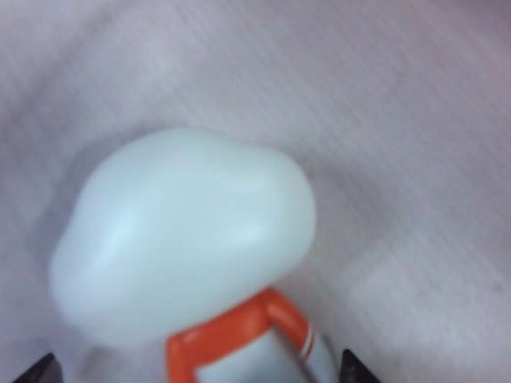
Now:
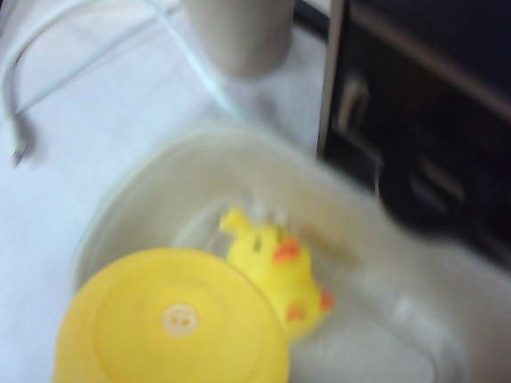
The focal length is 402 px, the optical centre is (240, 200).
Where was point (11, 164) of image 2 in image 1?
out of view
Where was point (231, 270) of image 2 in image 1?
moved
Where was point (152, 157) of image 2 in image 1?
out of view
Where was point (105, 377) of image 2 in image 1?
moved
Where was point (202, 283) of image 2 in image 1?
moved
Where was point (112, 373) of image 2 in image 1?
moved
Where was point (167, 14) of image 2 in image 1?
out of view
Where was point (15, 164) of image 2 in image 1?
out of view
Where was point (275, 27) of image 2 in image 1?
out of view
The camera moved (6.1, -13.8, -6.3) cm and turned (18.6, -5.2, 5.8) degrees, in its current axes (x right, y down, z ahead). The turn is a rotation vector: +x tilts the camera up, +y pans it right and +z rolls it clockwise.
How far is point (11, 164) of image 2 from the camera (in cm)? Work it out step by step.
In image 1: out of view, so can't triangulate
Estimated depth: about 24.8 cm
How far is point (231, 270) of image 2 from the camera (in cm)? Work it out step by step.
In image 1: it moved, so can't triangulate
Estimated depth: about 9.5 cm
